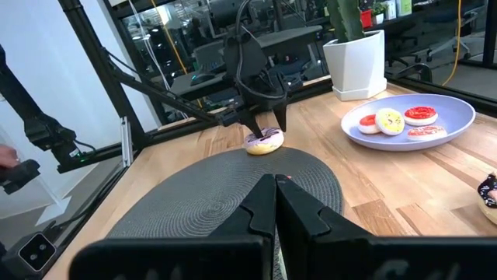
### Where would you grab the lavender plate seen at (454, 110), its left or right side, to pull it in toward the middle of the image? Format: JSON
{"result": "left"}

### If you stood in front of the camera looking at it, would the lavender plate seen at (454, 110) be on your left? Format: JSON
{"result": "yes"}

